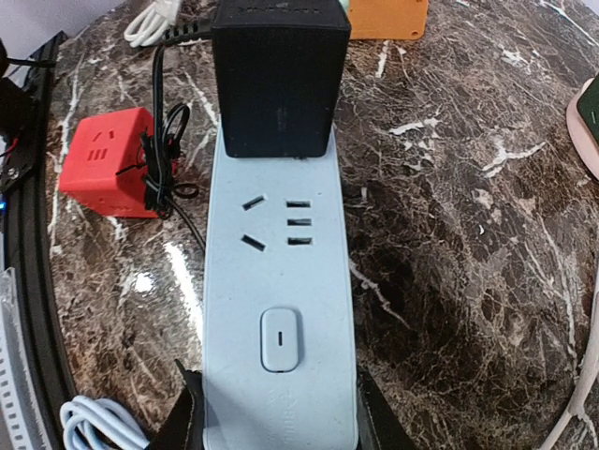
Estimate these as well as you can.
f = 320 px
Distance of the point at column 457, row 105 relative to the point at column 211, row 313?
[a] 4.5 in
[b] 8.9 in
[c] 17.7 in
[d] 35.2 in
[b]
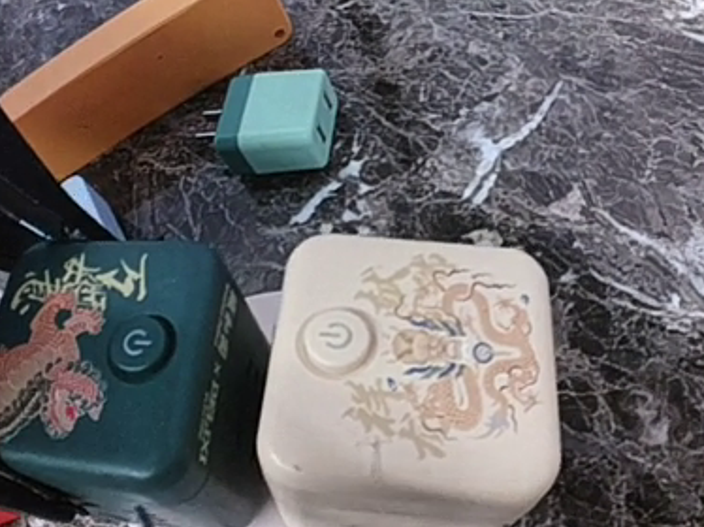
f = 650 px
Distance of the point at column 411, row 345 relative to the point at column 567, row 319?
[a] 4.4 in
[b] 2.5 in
[a]
